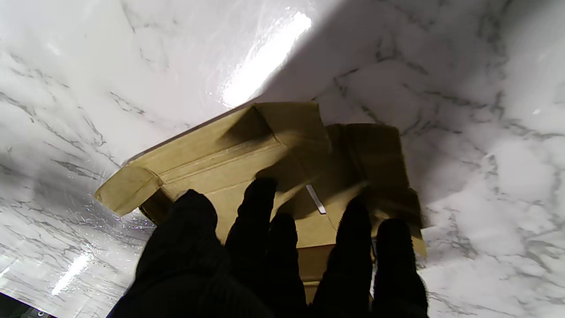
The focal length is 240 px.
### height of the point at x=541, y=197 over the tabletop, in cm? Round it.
about 0 centimetres

